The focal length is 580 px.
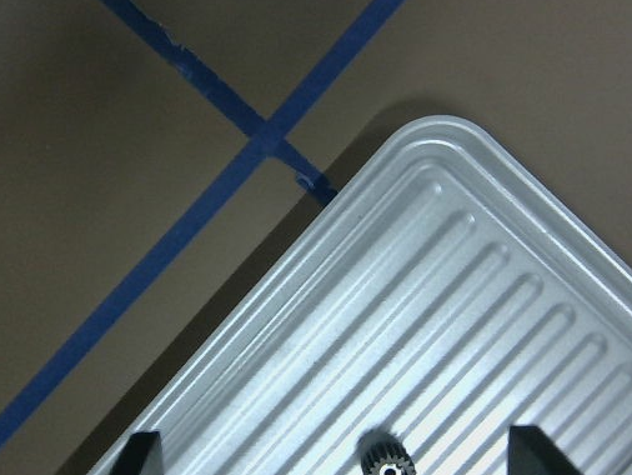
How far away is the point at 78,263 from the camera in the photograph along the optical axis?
23.8cm

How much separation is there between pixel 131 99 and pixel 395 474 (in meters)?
0.19

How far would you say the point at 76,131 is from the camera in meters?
0.23

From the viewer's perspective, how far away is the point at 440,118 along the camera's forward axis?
23.1 centimetres

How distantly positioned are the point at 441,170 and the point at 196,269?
110mm

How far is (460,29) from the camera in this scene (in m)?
0.24

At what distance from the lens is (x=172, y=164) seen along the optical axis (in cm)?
23.8

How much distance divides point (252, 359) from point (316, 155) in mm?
90

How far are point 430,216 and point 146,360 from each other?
13.4cm

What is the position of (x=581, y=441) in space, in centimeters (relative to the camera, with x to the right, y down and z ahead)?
(11.5, 8.9, 25.8)

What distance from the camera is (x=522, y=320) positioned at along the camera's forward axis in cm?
25.2

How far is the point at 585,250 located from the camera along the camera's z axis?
24.6cm

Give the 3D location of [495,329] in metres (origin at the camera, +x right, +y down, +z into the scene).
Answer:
(0.076, 0.039, 0.252)

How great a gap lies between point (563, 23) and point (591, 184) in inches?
2.67

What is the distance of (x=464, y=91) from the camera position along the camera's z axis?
0.799ft

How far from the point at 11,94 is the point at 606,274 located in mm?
257

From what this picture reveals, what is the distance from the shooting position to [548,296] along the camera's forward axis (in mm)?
252

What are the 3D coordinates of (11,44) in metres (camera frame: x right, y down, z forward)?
(-0.123, -0.078, 0.229)
